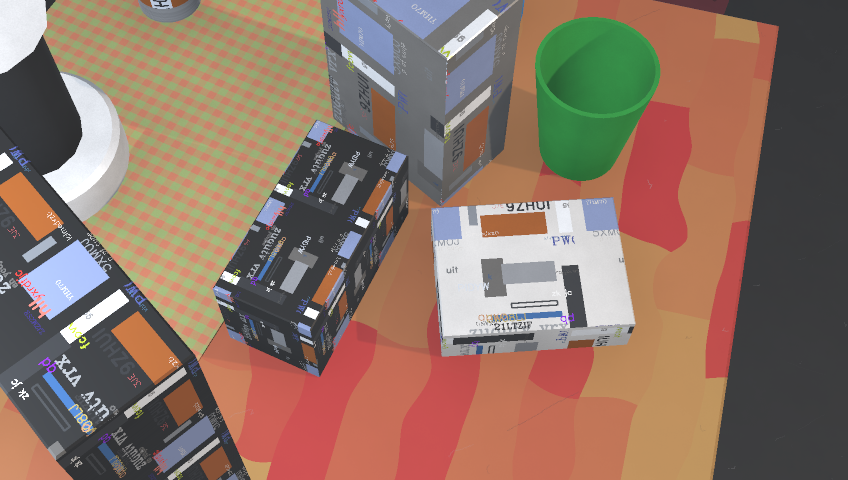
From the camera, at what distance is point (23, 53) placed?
594 millimetres

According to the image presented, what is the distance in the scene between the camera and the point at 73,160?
71.1 cm

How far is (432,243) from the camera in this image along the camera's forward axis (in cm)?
71.8

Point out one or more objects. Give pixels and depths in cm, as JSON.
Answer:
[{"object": "cup", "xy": [591, 83], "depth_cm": 74.4}]

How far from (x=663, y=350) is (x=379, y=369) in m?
0.175

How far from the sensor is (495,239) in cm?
69.1

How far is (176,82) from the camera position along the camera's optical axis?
2.569ft

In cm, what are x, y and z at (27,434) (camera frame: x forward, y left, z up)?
(66.4, 23.4, -11.5)

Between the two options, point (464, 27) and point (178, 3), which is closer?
point (464, 27)

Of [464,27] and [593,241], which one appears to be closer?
[464,27]

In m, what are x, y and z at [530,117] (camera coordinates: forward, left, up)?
(0.774, -0.073, 0.084)

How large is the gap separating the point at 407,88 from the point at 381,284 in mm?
131

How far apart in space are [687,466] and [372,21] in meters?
0.315

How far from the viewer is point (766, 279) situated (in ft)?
4.879

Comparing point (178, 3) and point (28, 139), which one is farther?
point (178, 3)

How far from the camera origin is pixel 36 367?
0.364 meters

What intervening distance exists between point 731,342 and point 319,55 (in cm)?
34.2

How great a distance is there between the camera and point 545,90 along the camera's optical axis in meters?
0.674
